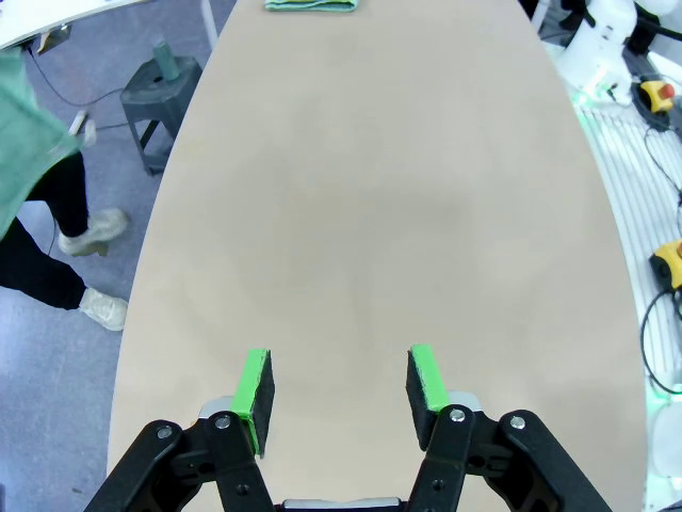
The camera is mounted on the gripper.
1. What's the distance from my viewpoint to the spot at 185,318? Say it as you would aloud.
three hundred seventy-nine millimetres
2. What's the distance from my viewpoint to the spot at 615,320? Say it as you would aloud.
three hundred seventy-six millimetres
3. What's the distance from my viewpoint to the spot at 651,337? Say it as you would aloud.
five hundred three millimetres
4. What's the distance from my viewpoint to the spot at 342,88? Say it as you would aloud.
five hundred twelve millimetres
